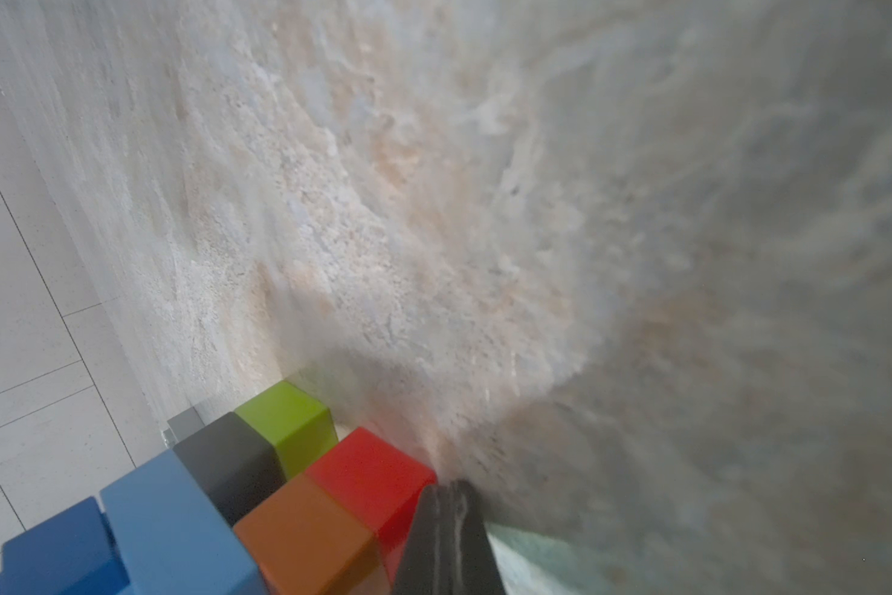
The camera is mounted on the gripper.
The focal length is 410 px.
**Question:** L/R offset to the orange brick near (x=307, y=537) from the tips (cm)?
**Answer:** Left 2.9 cm

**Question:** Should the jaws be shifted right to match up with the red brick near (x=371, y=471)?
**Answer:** No

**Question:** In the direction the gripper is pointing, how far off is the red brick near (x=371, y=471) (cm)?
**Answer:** 0.8 cm

